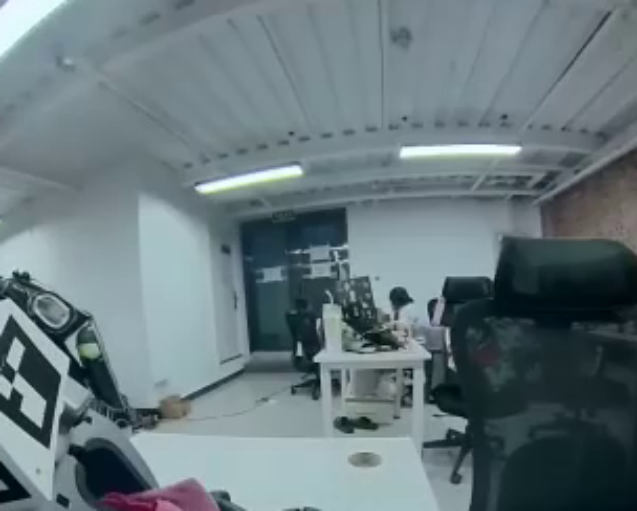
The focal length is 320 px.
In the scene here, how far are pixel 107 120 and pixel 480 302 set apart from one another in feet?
10.479

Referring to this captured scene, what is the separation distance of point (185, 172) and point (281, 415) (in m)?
3.031

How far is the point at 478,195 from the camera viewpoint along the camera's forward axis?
4.541 m

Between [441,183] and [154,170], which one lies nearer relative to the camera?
[154,170]

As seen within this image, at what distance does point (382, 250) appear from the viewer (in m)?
4.580

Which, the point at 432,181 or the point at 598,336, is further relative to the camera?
the point at 432,181

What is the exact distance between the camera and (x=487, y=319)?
587mm

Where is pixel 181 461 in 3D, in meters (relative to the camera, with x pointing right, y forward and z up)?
(-0.252, 0.453, -0.358)

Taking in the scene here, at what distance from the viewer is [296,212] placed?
194.70 inches

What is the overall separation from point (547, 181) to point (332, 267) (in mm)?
3309

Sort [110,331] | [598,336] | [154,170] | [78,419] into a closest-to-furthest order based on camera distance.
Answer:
[78,419]
[598,336]
[110,331]
[154,170]

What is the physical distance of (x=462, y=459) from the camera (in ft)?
4.780

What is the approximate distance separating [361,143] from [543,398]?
330.4cm

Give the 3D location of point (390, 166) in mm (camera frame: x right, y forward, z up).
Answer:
(906, 4131, 1149)

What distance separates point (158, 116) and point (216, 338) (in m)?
2.765

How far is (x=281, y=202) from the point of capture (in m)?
4.756

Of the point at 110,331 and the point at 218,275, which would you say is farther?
the point at 218,275

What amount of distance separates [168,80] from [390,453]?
2852mm

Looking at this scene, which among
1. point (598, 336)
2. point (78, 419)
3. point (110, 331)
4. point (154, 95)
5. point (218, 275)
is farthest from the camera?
point (218, 275)

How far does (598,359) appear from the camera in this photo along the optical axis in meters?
0.504

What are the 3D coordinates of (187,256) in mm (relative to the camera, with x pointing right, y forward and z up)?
(-1583, 3751, 39)

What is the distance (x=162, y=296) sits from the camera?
10.389 feet

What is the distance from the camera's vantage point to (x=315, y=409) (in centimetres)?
280.1
